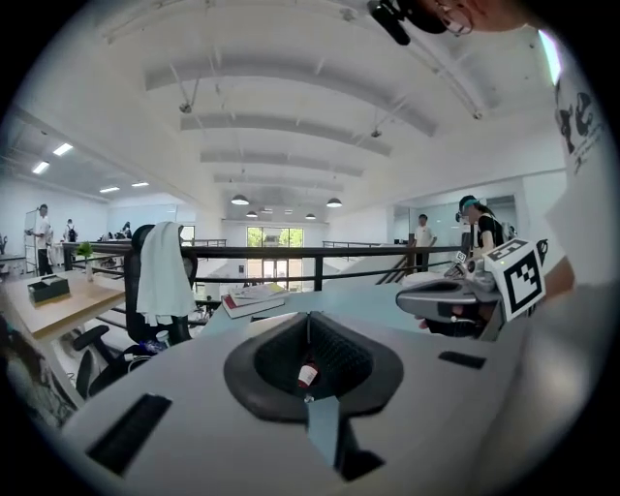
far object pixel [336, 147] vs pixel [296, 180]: Pixel [296, 180].
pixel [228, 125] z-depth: 2.54 meters.
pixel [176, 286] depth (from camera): 0.59 meters.
